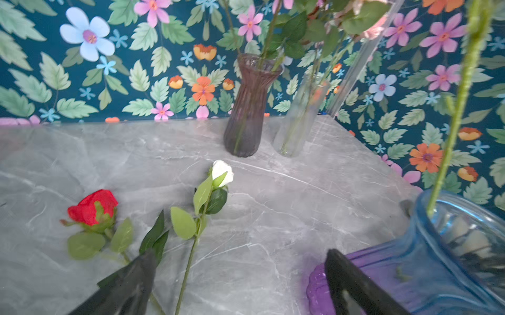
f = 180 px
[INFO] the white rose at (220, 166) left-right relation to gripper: Left.
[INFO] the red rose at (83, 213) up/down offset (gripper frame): 9 cm down.
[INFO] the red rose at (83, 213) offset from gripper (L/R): 23 cm to the left.
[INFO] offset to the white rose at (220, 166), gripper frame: 4 cm to the left / 9 cm down / 27 cm forward.
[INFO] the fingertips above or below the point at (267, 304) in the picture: Above.
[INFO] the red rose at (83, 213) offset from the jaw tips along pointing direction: 14 cm.
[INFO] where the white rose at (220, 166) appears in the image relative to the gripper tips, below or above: Above.
